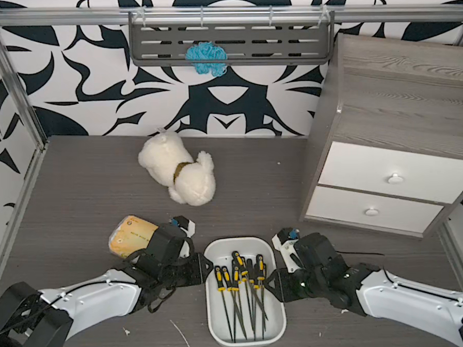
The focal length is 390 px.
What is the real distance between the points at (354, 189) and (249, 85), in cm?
43.3
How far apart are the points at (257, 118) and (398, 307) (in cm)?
75.5
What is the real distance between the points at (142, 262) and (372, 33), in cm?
81.8
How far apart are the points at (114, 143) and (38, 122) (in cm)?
23.8
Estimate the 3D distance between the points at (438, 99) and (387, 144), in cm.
20.8
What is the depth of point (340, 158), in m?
0.795
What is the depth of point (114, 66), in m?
1.071
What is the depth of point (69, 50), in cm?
103.2
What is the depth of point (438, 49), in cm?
86.1
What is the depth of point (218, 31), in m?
0.961
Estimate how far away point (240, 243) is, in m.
0.924
